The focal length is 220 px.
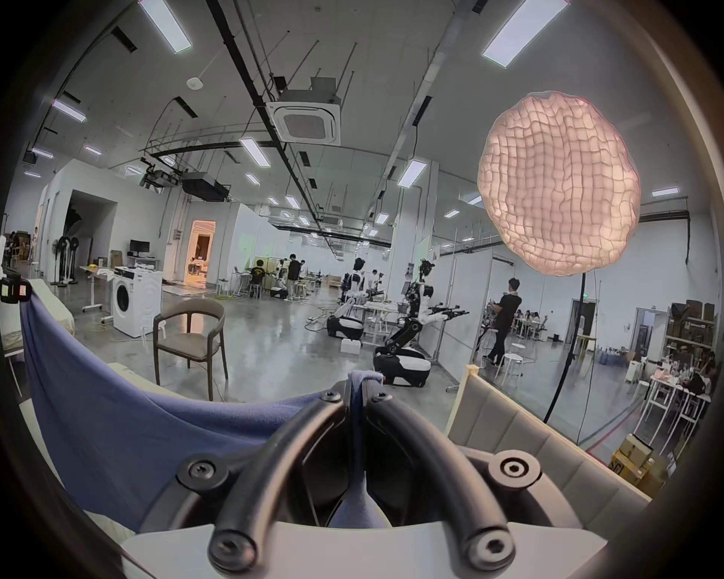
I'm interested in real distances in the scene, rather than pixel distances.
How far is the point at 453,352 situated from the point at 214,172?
9039mm

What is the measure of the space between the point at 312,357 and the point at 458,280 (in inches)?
94.83

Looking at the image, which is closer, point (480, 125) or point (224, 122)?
point (480, 125)

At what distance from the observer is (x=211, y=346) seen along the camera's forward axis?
1322 mm

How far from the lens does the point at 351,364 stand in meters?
2.87

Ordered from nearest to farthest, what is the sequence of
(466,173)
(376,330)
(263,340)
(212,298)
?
(263,340)
(376,330)
(212,298)
(466,173)

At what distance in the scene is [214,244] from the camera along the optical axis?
6175 millimetres

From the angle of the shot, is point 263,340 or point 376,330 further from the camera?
point 376,330

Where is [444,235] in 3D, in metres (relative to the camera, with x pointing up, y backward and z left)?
(2.450, -9.066, -3.721)

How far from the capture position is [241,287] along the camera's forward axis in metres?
6.67

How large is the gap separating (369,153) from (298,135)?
375.7 cm

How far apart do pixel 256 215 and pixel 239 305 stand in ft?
13.18

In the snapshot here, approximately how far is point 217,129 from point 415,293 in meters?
7.19

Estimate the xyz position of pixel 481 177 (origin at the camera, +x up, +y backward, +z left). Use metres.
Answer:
(0.594, -0.929, -0.634)

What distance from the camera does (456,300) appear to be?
299.8 centimetres

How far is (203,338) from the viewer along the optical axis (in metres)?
1.51

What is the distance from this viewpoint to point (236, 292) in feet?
21.41

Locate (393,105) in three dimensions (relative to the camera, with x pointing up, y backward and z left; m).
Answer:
(4.043, -3.563, -0.680)

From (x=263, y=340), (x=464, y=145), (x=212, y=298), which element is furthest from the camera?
(x=212, y=298)

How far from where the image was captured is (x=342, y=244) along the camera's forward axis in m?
7.94

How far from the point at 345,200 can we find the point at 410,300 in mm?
6728

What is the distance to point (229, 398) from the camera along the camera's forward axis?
1481 mm

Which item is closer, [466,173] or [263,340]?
[263,340]
